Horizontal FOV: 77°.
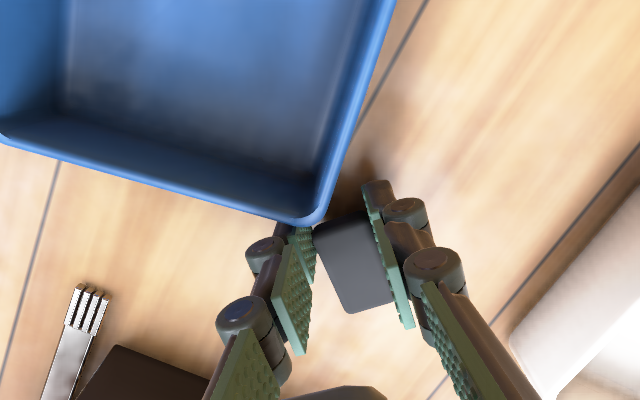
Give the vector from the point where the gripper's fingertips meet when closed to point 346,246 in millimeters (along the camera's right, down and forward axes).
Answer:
(3, 5, 10)

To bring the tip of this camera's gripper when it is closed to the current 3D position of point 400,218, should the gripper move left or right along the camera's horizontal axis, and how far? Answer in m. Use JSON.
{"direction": "right", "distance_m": 0.020}

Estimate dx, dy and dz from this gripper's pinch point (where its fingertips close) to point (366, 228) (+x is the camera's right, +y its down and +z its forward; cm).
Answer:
(1.2, -0.3, 0.6)

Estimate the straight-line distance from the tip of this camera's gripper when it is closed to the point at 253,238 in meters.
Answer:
0.057

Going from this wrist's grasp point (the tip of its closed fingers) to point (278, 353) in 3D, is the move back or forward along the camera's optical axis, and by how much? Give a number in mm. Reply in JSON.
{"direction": "back", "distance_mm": 52}

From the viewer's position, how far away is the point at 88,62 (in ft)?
0.569

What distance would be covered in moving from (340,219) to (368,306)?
0.148ft

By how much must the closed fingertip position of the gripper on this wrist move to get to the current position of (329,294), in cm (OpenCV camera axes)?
(-0.3, 3.6, 4.8)

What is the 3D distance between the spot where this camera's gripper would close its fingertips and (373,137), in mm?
50

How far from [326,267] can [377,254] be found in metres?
0.024

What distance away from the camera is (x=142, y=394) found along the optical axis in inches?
8.48

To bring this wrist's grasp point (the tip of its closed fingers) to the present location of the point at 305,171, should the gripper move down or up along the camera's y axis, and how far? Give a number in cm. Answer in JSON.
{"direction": "up", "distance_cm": 2.9}

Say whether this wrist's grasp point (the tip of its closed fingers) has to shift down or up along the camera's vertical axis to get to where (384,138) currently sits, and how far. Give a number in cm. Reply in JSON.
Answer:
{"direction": "up", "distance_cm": 4.4}

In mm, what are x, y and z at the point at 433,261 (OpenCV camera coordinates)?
(31, 17, 109)

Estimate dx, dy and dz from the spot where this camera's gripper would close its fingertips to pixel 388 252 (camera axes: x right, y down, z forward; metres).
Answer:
(0.013, 0.001, -0.048)

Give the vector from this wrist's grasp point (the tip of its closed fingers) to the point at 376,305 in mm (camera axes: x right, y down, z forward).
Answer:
(19, 35, 21)

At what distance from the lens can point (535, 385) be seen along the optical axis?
19.4 cm

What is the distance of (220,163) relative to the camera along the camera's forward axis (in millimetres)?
181

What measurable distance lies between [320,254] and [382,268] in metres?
0.029

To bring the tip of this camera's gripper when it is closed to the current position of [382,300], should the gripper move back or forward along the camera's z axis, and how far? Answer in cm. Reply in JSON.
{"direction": "forward", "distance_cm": 1.9}
